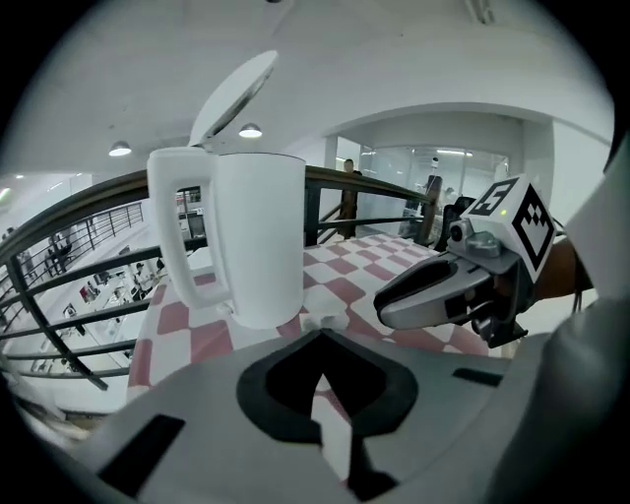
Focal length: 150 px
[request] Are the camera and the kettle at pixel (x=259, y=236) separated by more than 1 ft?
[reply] nope
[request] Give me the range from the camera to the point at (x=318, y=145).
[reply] 10.1 ft
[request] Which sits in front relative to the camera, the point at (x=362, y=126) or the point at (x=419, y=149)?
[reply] the point at (x=362, y=126)
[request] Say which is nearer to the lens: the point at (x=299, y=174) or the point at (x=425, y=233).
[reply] the point at (x=299, y=174)
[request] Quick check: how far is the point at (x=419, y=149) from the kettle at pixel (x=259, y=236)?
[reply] 15.2 ft
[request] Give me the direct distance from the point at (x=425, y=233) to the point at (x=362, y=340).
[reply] 6.1 ft
